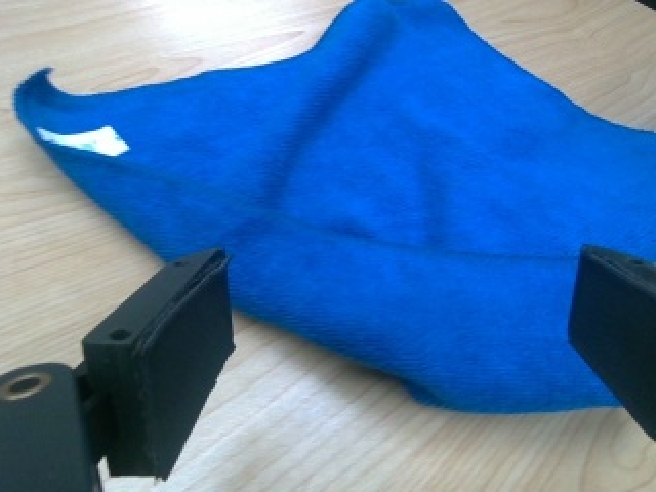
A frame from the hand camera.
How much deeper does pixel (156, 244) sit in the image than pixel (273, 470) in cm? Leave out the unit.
3.7
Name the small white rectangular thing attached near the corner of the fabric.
A label or tag
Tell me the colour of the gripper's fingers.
The gripper's fingers are black.
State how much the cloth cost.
I can't tell from the photo how much the cloth cost.
